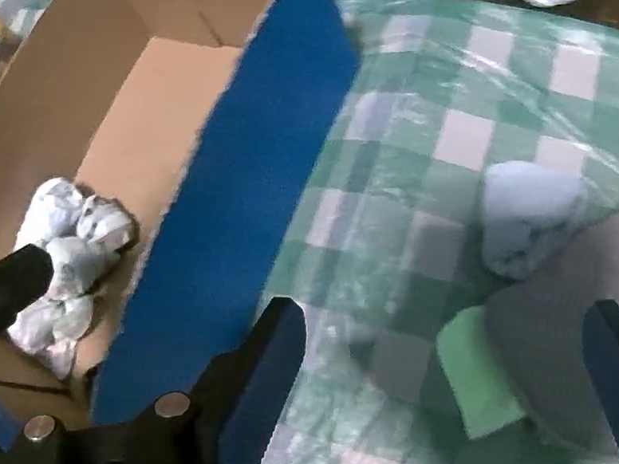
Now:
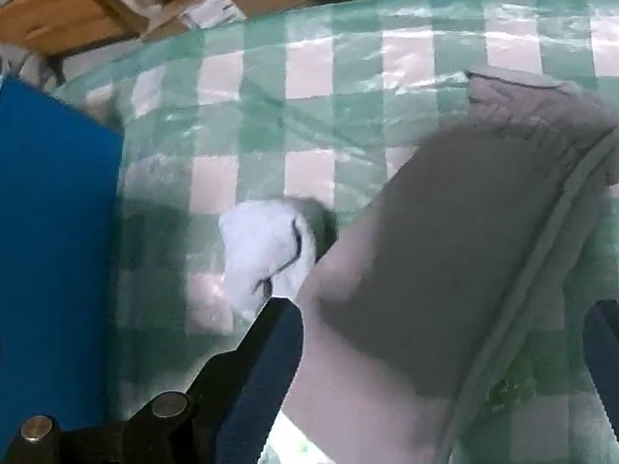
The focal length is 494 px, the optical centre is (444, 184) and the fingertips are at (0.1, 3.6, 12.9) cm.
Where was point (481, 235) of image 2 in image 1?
out of view
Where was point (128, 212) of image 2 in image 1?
[357, 136]
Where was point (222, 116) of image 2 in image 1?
[483, 82]
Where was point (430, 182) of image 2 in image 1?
out of view
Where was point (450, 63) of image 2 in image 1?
out of view
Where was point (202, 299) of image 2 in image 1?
[431, 240]
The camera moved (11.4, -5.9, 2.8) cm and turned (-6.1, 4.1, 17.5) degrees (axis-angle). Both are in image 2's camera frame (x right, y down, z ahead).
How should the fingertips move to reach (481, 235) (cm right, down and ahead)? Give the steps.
Match in image 1: out of view, so can't triangulate
Depth by eye ≈ 20.3 cm
Right of the camera = (x − centre x) × depth / focal length = (481 − 444) × 20.3 / 494 = 1.5 cm
Down from the camera = (y − centre y) × depth / focal length = (235 − 184) × 20.3 / 494 = 2.1 cm
Offset = (right, down, depth) − fingertips = (1.5, 2.1, 20.3) − (0.1, 3.6, 12.9) = (1.4, -1.5, 7.4) cm
Between the fingers? no
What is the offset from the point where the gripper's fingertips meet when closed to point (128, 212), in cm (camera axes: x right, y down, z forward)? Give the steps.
Match in image 1: (357, 136)
Lens distortion: too large to triangulate
Depth by eye ≈ 26.8 cm
Right of the camera ≈ -20.2 cm
Down from the camera ≈ 1.8 cm
Offset = (right, down, depth) − fingertips = (-20.2, 1.8, 26.8) − (0.1, 3.6, 12.9) = (-20.3, -1.8, 13.9) cm
Between the fingers? no
